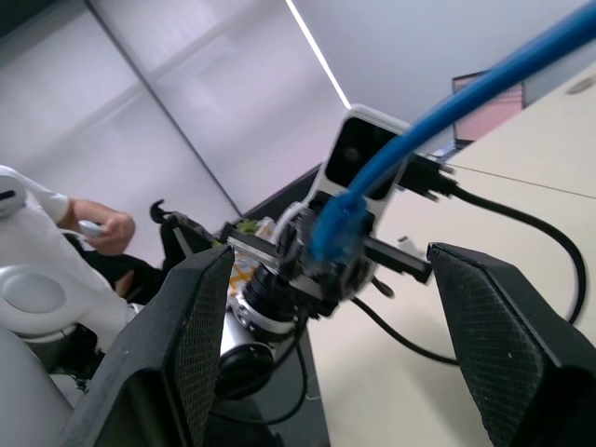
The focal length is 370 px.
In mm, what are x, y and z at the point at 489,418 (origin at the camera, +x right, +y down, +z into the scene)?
(39, 39, 73)

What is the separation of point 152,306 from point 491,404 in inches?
2.72

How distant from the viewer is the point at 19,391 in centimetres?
23.4

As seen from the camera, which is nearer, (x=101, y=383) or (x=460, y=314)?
(x=101, y=383)

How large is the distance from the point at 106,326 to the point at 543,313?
1.188 ft

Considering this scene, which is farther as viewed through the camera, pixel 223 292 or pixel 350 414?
pixel 350 414

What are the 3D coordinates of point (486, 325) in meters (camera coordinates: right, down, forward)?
(0.039, 0.020, 0.073)

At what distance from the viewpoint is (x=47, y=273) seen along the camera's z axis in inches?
12.27

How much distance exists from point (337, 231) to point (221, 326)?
4.3 cm

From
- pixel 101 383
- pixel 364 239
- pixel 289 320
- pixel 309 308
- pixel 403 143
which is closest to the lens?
pixel 101 383

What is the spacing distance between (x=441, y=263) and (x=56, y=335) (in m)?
0.319

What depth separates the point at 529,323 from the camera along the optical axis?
6.2 centimetres

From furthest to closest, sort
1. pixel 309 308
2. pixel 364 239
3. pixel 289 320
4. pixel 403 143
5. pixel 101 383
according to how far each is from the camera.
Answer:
1. pixel 289 320
2. pixel 309 308
3. pixel 364 239
4. pixel 403 143
5. pixel 101 383

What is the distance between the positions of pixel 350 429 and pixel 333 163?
0.865 ft

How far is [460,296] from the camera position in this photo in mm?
85

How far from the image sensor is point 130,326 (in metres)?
0.065

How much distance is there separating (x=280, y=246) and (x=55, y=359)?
239mm

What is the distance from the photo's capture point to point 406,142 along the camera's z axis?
0.077 m

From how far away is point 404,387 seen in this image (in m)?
0.341

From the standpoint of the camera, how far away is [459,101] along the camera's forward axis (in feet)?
0.226

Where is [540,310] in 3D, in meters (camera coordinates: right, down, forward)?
(0.044, 0.015, 0.065)

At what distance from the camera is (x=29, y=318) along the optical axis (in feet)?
0.919

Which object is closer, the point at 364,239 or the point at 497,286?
the point at 497,286
